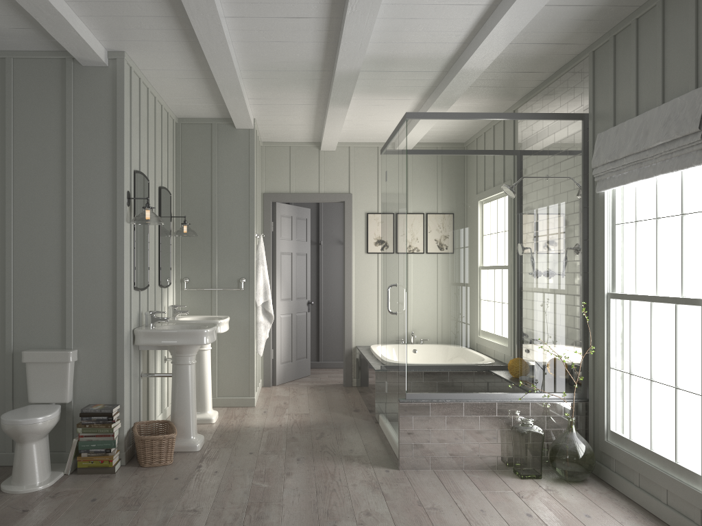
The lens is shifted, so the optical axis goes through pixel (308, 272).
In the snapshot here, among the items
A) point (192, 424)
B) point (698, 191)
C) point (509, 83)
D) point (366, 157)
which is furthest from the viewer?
point (366, 157)

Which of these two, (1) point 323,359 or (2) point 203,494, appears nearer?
(2) point 203,494

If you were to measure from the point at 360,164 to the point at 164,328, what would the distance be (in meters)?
3.30

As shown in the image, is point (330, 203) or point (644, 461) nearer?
point (644, 461)

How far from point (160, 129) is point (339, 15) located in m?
2.24

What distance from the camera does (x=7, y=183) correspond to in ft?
13.3

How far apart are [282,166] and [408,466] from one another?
393 cm

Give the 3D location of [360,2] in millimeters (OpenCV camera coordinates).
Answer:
(270, -1386, 3106)

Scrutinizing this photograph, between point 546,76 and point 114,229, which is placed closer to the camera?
point 114,229

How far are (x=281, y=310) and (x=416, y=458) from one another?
10.8 feet

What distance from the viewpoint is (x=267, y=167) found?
688 centimetres

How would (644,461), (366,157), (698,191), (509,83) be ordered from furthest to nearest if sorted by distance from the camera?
(366,157) → (509,83) → (644,461) → (698,191)

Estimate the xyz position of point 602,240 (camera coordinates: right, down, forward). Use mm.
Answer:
(1838, -198, 3783)

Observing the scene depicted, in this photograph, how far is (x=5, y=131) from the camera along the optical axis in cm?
405

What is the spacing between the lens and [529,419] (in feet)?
12.7

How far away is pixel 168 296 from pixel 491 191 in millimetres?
2952

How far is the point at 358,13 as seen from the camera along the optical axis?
3237 mm

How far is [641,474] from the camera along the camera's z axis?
336 centimetres

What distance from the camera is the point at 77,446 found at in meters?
3.91

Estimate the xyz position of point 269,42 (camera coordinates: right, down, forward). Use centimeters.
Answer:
(-25, -148, 390)

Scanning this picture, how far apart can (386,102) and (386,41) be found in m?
1.41

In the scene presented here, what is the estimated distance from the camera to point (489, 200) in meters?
4.03

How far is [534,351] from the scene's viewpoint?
4033mm
